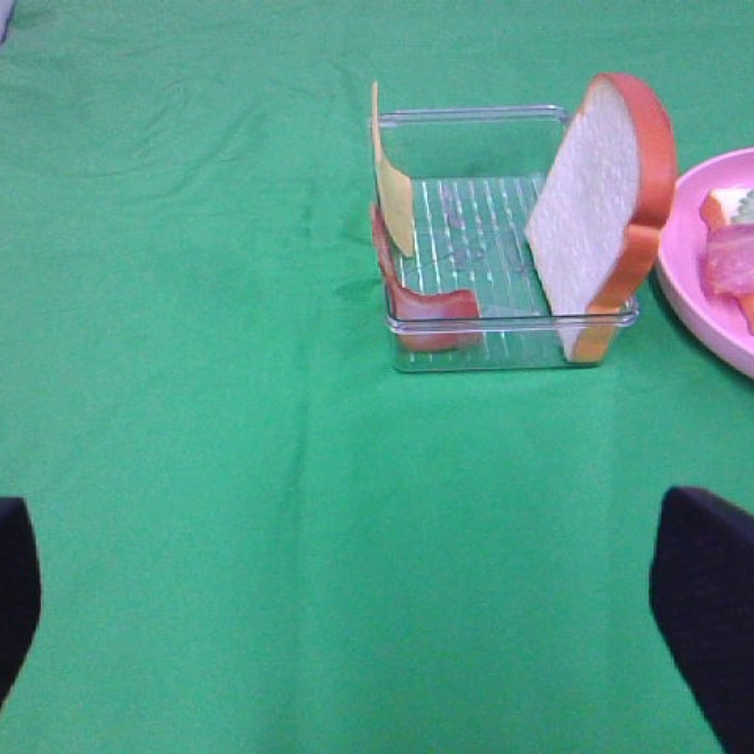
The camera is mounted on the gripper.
Q1. Would pulling the bacon to the right bring it closer to the centre of the photo?
A1. no

Q2. Suppose a check flags an error unless the bacon sits right of the gripper from the camera's view. Would the check pass?
A2. yes

